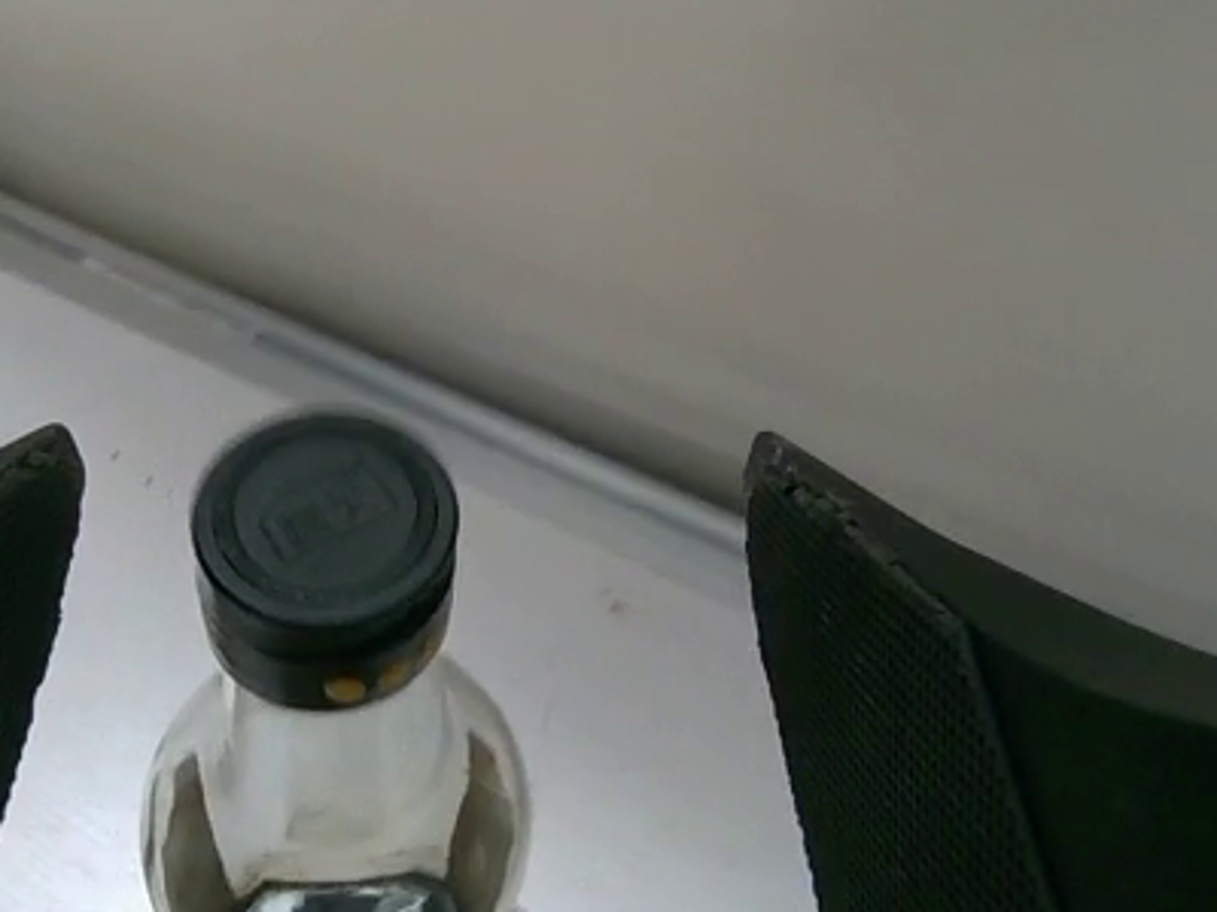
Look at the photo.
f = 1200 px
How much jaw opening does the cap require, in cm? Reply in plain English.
Roughly 2.8 centimeters.

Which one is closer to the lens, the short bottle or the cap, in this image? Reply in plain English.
Pretty sure it's the cap.

